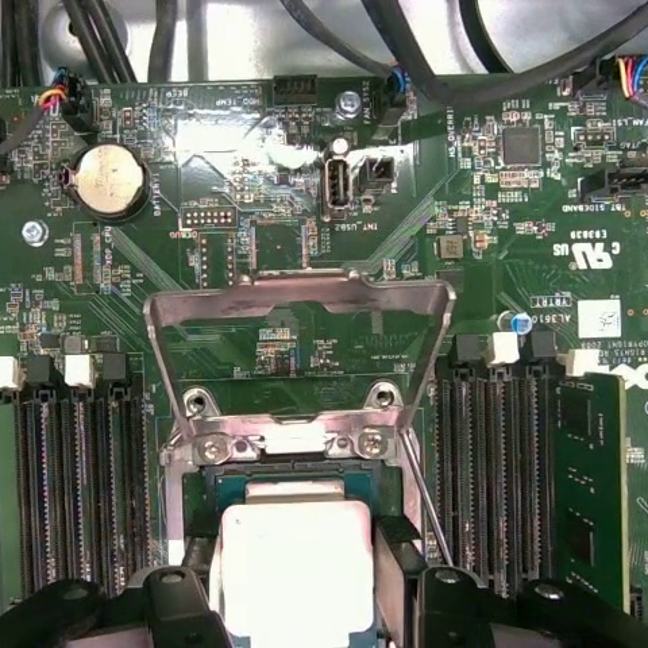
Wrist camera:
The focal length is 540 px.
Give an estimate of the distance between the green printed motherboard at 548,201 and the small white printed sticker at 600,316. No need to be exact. The distance of the green printed motherboard at 548,201 from the small white printed sticker at 600,316 is about 0.04 m.
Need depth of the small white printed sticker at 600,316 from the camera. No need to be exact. Relative to the camera, the small white printed sticker at 600,316 sits at a depth of 0.16 m.
